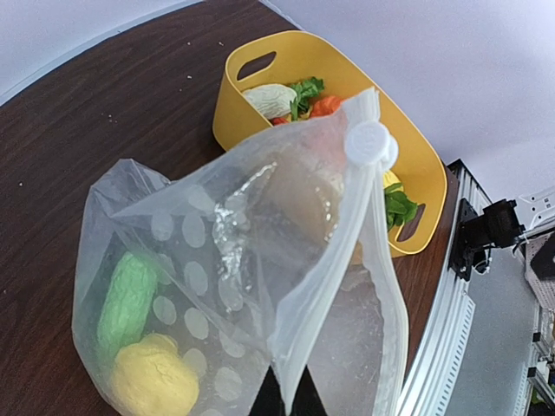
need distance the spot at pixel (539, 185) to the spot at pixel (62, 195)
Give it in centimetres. 95.7 centimetres
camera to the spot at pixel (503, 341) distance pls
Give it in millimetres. 511 millimetres
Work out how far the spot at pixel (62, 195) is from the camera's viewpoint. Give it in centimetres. 26.2 centimetres
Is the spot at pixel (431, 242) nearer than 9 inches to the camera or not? no
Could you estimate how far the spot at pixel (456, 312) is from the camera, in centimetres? 46.4 centimetres
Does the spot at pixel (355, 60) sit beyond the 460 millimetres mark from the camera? yes
